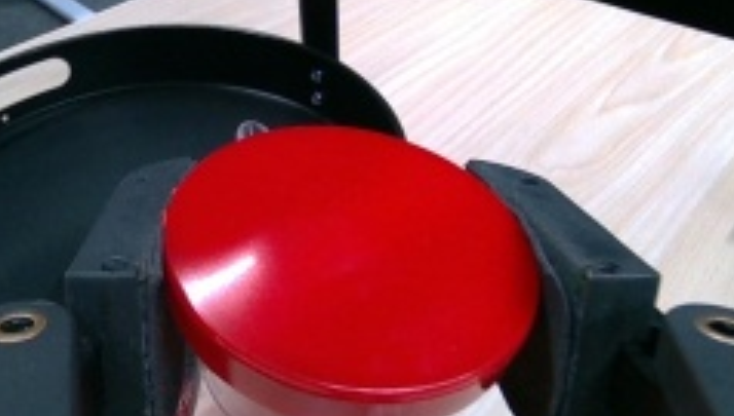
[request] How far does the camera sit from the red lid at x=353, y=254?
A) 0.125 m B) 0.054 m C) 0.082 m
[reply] C)
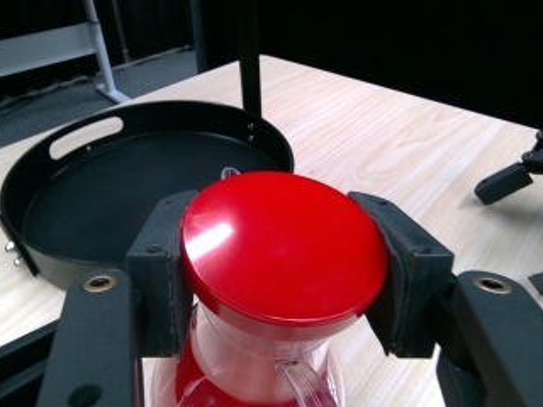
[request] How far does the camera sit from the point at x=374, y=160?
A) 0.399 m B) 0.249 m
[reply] A)
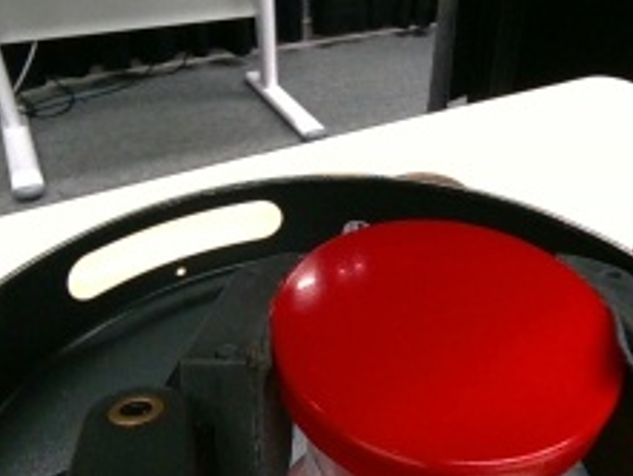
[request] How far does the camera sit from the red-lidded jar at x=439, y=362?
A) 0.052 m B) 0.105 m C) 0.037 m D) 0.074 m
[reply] D)
